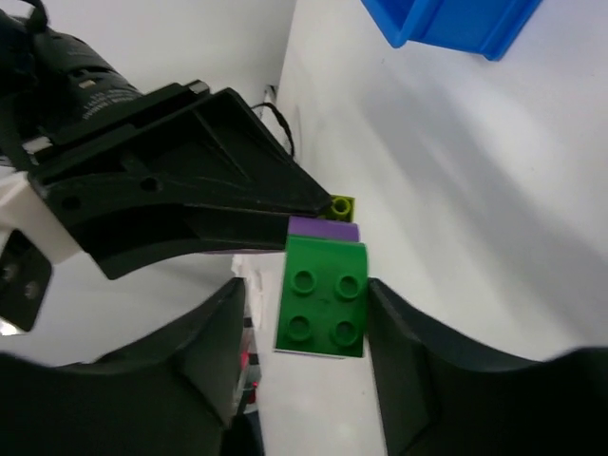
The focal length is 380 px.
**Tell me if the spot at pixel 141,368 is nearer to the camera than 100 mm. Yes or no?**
yes

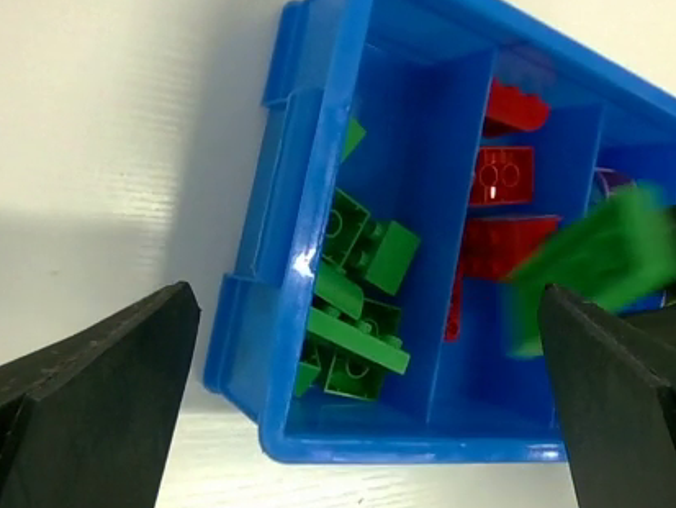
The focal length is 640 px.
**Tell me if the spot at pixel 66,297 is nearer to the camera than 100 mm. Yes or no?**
no

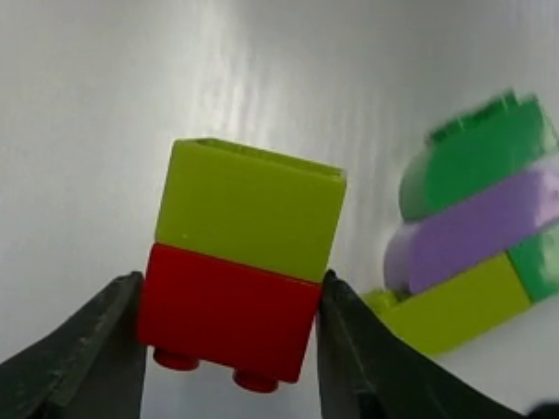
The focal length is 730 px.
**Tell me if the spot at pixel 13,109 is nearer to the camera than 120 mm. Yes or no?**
no

